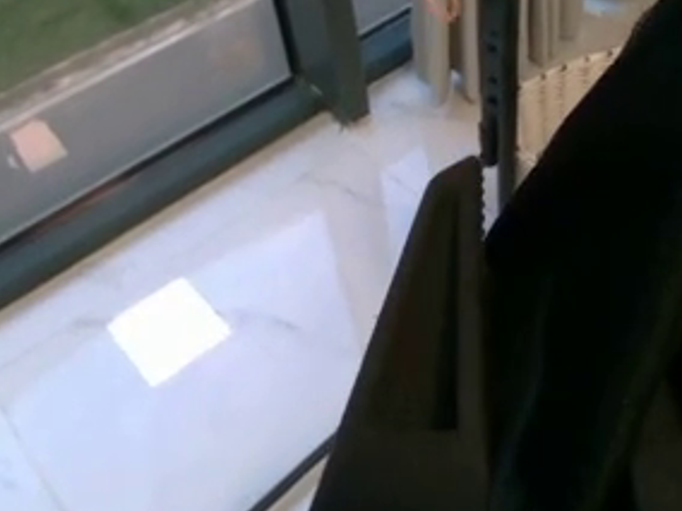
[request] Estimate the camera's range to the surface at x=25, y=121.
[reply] 1.50 m
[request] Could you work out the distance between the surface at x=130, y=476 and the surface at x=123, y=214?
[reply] 0.55 m
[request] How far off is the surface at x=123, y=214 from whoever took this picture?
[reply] 1.64 m
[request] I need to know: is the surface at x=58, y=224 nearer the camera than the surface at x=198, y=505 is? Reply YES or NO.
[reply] NO
